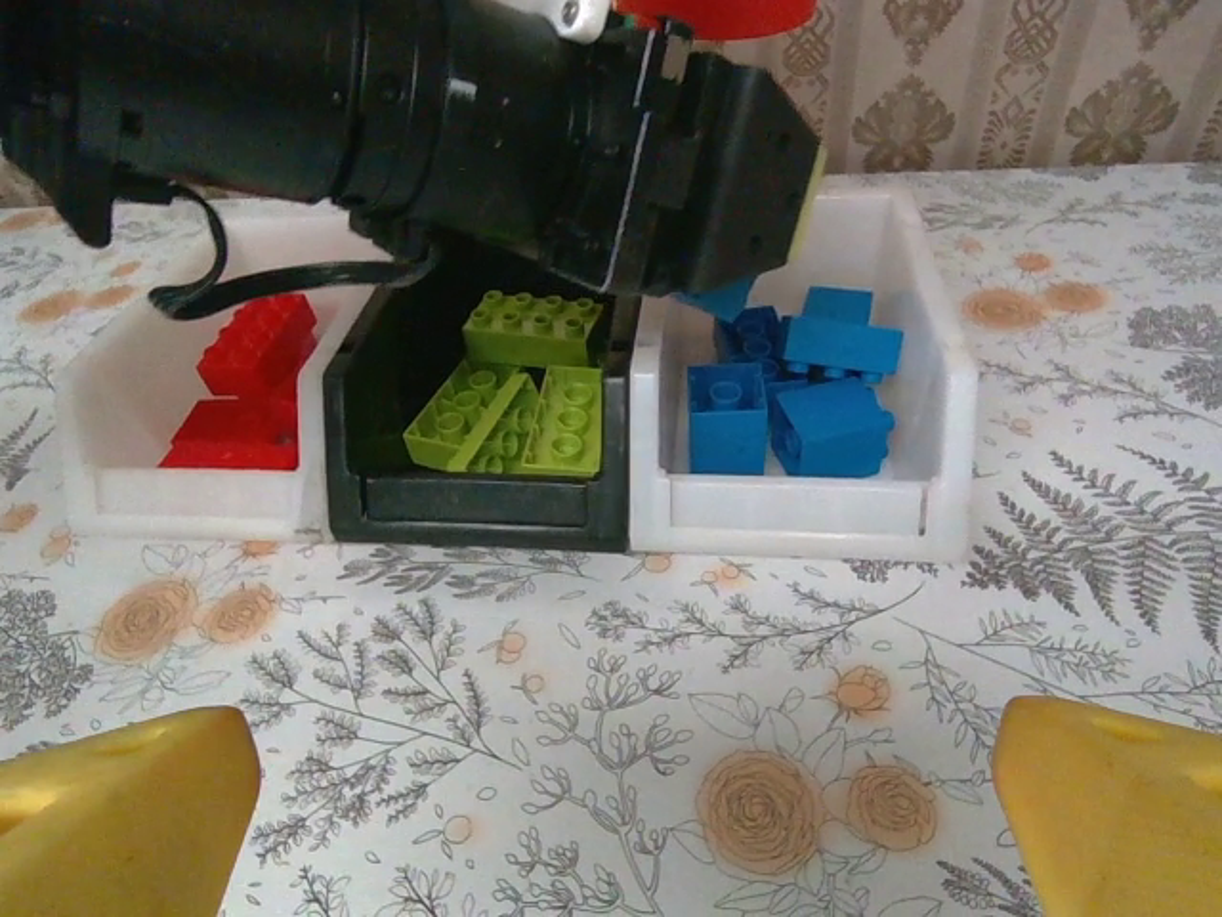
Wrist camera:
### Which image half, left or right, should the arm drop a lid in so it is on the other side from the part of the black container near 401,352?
Right.

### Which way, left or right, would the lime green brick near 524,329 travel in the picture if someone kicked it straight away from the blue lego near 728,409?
Left.

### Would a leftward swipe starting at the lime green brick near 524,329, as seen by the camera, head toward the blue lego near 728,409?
No.

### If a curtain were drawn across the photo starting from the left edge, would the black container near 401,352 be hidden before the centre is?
Yes.

